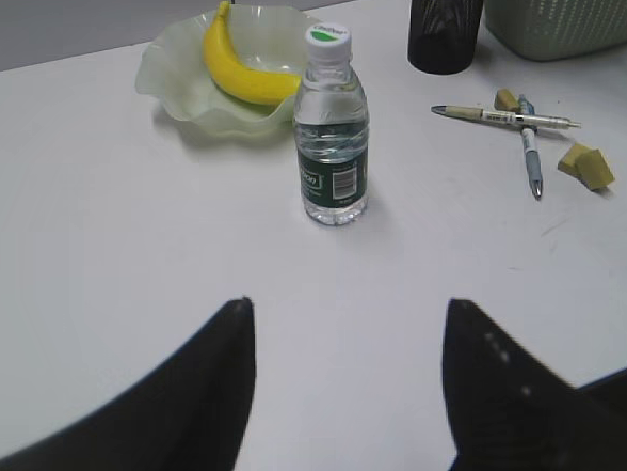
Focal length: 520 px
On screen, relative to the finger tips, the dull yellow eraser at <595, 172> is higher.
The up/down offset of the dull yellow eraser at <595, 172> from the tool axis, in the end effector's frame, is 2.8 inches down.
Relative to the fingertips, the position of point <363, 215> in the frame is higher.
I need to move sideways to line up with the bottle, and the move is 0.3 inches left.
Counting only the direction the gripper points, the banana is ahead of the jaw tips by 17.4 inches.
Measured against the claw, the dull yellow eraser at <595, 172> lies right.
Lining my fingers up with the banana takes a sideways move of 3.4 inches left.
